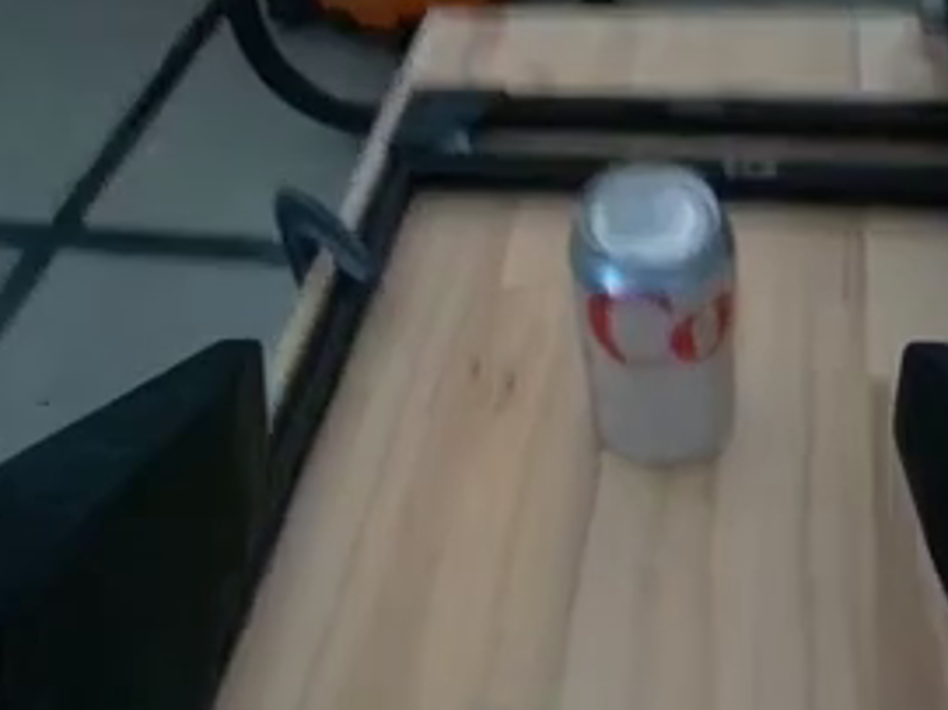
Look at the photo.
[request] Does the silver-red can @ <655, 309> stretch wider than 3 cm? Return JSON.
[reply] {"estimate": true}
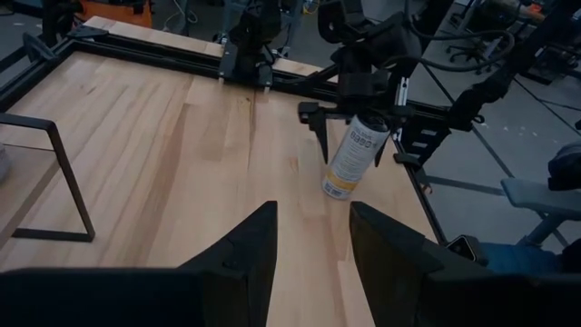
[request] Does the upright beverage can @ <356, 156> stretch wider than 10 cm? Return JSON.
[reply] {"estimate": false}
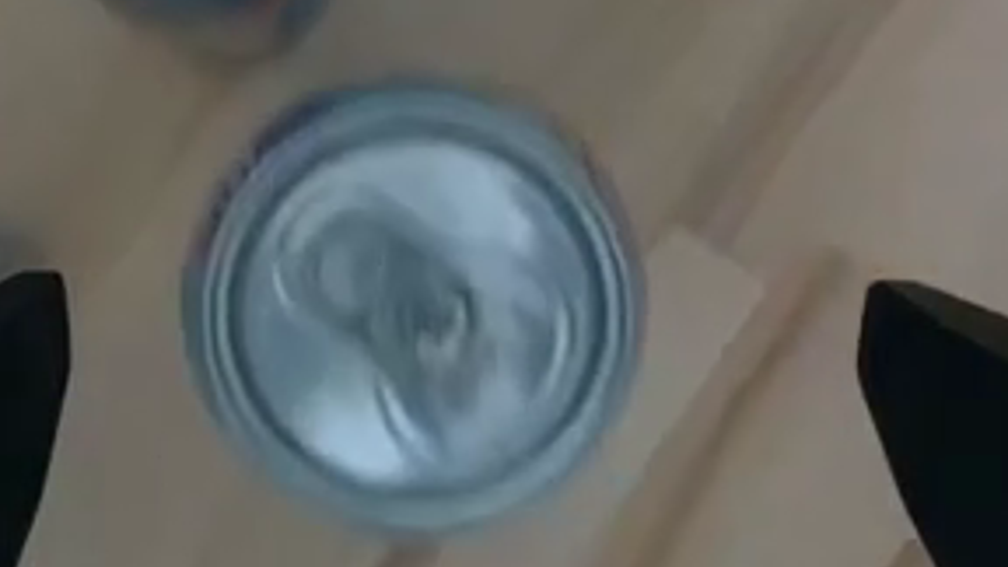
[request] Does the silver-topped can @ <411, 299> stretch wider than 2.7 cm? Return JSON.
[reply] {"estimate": true}
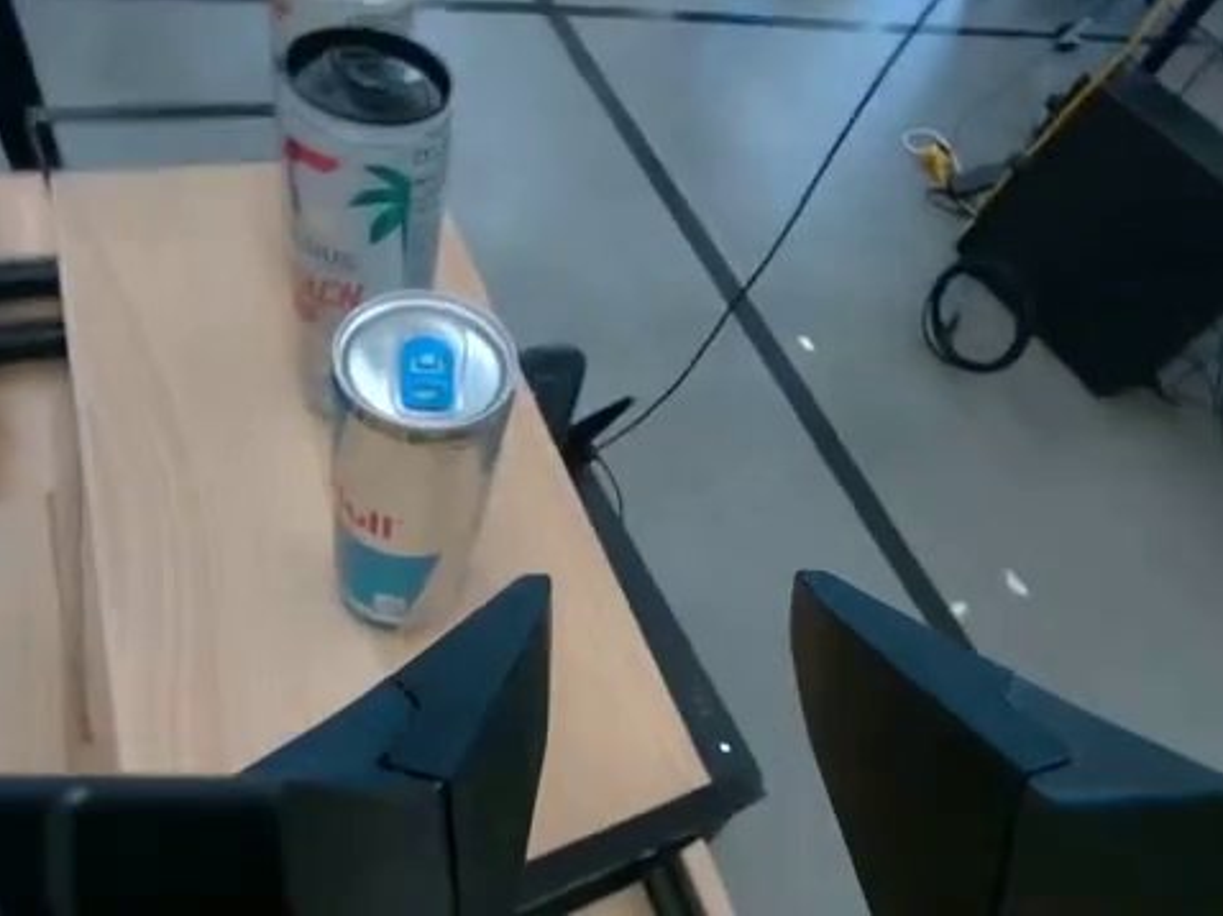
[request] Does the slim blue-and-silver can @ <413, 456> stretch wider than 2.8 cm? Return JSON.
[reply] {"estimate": true}
